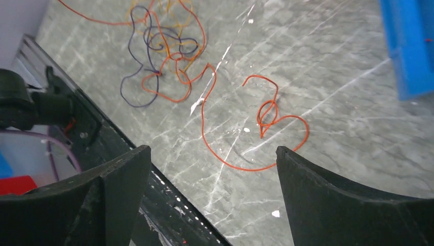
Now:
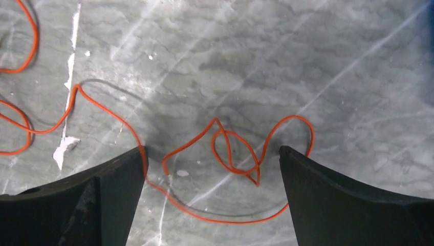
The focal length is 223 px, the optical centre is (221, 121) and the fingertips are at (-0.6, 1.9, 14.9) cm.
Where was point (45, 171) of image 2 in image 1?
[184, 114]
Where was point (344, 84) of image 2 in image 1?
[347, 91]
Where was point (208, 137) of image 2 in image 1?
[265, 110]
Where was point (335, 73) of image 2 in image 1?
[341, 84]
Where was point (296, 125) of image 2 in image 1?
[316, 112]
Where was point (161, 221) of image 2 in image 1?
[224, 161]
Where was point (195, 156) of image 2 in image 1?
[256, 120]
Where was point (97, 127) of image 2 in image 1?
[216, 95]
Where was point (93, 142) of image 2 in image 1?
[211, 102]
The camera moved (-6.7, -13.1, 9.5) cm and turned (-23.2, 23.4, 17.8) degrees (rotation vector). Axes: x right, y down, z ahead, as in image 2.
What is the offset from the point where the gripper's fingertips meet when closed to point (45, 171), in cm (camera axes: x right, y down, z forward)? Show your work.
Same point in image 1: (184, 114)
Lens distortion: small
With the camera's turn undone = (184, 114) rotated by (23.2, -23.4, -17.8) degrees = (50, 40)
Disparity in y = 40 - 171 = -131 px
Pixels from centre = 40 - 121 = -81 px
Depth = (focal length * move down - pixels from centre * move ahead) / disparity = (223 * (-13.1) - (-81) * 9.5) / (-131) = (-2921.3 - (-769.5)) / (-131) = -2151.8 / (-131) = 16.4 cm
Right of the camera ≈ -13.1 cm
Down from the camera ≈ 3.7 cm
Offset = (right, down, depth) - fingertips = (-13.1, 3.7, 16.4) - (-0.6, 1.9, 14.9) = (-12.5, 1.8, 1.5) cm
Between the fingers? no
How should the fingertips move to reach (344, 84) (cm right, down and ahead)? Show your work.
Same point in image 1: (347, 91)
Lens distortion: small
With the camera's turn undone = (347, 91) rotated by (23.2, -23.4, -17.8) degrees = (227, -28)
Disparity in x = 227 - 344 = -117 px
Pixels from centre = 227 - 221 = 6 px
Depth = (focal length * move right - pixels from centre * move ahead) / disparity = (223 * (-6.7) - 6 * 9.5) / (-117) = (-1494.1 - 57) / (-117) = -1551.1 / (-117) = 13.3 cm
Right of the camera = (x - centre x) * depth / focal length = (344 - 221) * 13.3 / 223 = 7.3 cm
Down from the camera = (y - centre y) * depth / focal length = (84 - 121) * 13.3 / 223 = -2.2 cm
Offset = (right, down, depth) - fingertips = (7.3, -2.2, 13.3) - (-0.6, 1.9, 14.9) = (7.9, -4.1, -1.6) cm
Between the fingers? no
